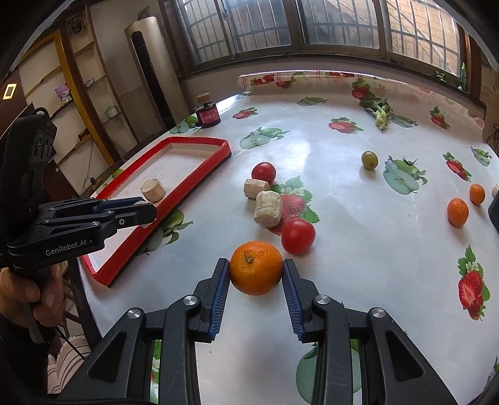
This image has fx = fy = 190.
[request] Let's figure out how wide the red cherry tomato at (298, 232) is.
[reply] Roughly 0.031 m.
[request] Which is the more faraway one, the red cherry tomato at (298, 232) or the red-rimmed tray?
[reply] The red-rimmed tray.
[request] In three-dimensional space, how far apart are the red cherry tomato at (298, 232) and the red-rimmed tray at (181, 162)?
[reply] Roughly 0.287 m.
